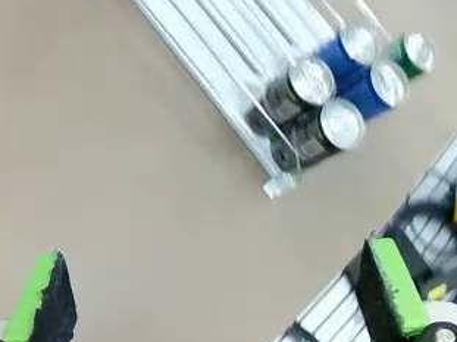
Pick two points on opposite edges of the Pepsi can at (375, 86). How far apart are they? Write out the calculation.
Real size: about 4.6 cm
Opposite edges: (363, 73), (393, 106)
Apparent size = sqrt((393 - 363)^2 + (106 - 73)^2) = 45 px
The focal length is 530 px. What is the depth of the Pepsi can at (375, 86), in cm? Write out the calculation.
Depth = focal length * real size / apparent size = 530 * 4.6 / 45 = 54.2 cm
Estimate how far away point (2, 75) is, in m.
0.55
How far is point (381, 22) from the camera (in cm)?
75.4
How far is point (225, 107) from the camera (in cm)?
61.2
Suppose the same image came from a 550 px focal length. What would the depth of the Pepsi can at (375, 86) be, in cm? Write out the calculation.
Depth = focal length * real size / apparent size = 550 * 4.6 / 45 = 56.2 cm
